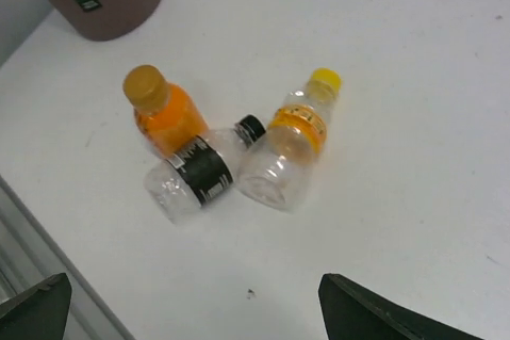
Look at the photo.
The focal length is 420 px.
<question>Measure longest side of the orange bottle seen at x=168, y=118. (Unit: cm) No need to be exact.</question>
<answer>9 cm</answer>
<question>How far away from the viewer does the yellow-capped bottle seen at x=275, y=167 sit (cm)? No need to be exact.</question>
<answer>39 cm</answer>
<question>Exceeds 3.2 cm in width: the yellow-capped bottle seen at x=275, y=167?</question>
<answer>yes</answer>
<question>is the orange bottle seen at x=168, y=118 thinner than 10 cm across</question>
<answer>yes</answer>
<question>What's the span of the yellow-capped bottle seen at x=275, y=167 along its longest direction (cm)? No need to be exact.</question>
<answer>15 cm</answer>
